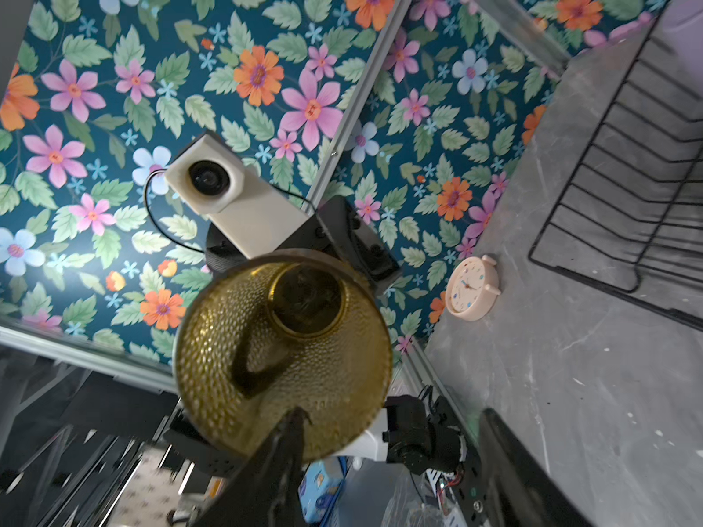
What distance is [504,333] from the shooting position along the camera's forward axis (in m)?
0.497

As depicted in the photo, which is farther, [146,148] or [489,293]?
[146,148]

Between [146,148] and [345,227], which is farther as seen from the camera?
[146,148]

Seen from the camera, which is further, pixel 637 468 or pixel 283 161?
pixel 283 161

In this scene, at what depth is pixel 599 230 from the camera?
0.393 meters

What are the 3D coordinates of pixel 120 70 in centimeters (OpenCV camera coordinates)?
(-43.1, -34.4, 60.9)

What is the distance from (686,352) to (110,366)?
97.1cm

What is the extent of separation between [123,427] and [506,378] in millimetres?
913

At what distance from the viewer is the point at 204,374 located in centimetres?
11.8

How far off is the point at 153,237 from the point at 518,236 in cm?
76.1

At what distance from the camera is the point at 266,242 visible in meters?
0.208

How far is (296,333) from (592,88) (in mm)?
695

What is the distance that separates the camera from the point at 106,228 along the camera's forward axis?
67.2 centimetres

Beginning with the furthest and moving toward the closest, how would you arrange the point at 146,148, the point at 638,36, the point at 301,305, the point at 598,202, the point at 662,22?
the point at 146,148 > the point at 638,36 > the point at 598,202 > the point at 662,22 > the point at 301,305

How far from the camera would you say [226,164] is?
0.185 m

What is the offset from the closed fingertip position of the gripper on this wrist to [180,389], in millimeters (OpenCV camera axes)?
(-67, -9, 12)

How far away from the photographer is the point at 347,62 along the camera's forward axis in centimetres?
62.9

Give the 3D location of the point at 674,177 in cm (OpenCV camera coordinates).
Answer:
(40.7, -10.2, 32.1)

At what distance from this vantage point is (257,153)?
66.0cm

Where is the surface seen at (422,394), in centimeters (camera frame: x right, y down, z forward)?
(16.1, 26.9, 64.2)

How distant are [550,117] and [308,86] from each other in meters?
0.530

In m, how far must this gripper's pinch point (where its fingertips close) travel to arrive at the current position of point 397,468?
0.652

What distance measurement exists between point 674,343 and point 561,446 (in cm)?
17.1

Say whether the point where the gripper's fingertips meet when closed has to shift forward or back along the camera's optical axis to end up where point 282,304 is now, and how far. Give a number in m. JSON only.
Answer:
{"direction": "forward", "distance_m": 0.066}

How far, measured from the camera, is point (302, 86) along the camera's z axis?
63.5 centimetres

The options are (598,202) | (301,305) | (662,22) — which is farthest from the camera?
(598,202)

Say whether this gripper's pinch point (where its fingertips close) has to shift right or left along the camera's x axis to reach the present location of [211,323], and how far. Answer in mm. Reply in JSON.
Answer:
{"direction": "left", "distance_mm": 64}
